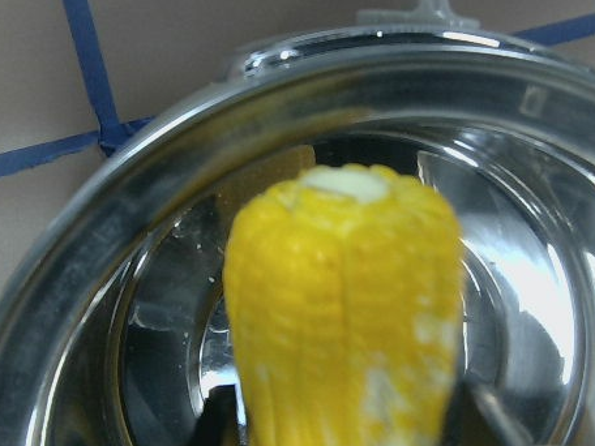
### Quick one: depth of point (535, 133)?
0.168 m

### What's nearer the camera in this picture, point (107, 408) or point (401, 241)?
Point (401, 241)

### If I'm looking through this camera, how far away is point (407, 65)?
0.151 m

### I'd like the distance from the camera to point (377, 411).
0.152 m

